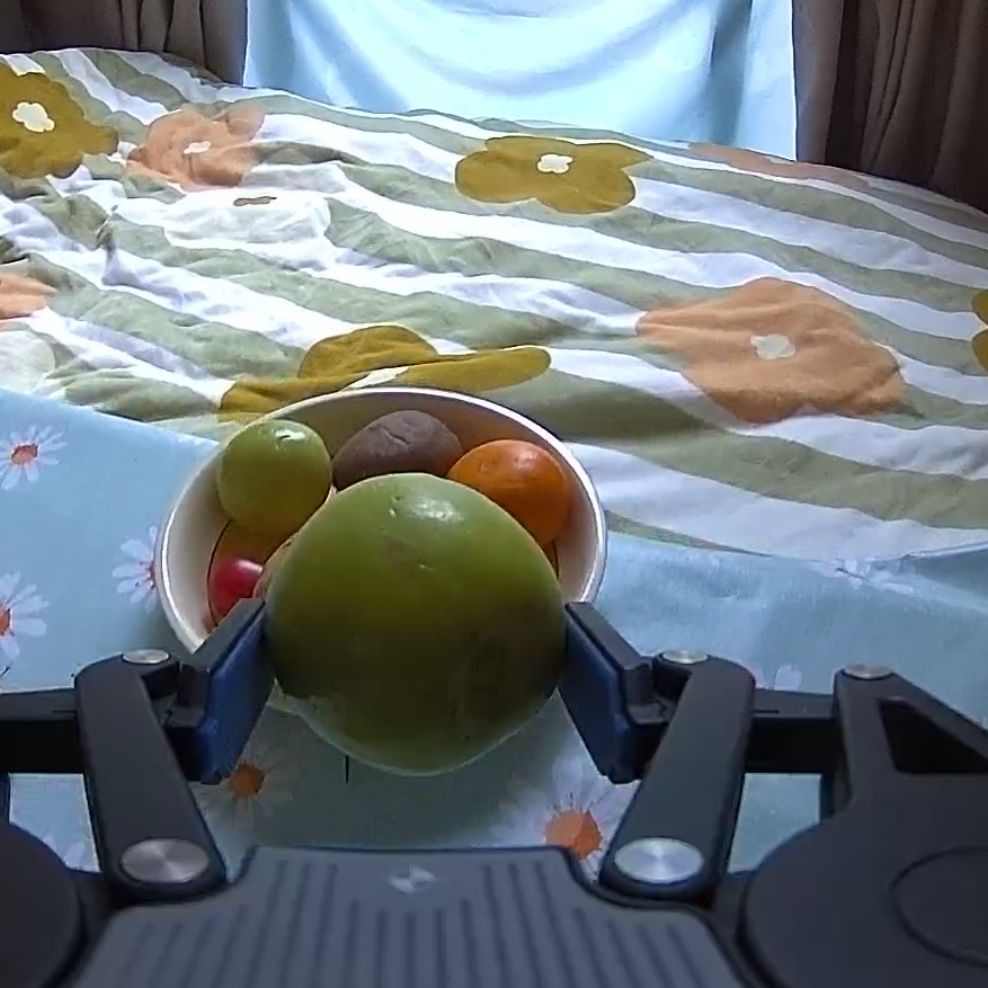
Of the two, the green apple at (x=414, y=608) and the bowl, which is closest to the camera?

green apple

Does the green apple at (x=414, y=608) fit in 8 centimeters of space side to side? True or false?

True.

